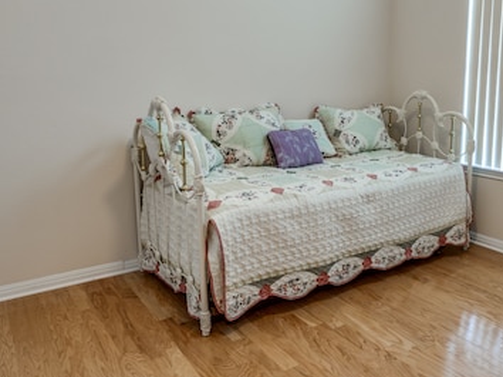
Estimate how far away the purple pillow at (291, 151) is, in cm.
302.5
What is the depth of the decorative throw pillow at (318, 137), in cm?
330.1
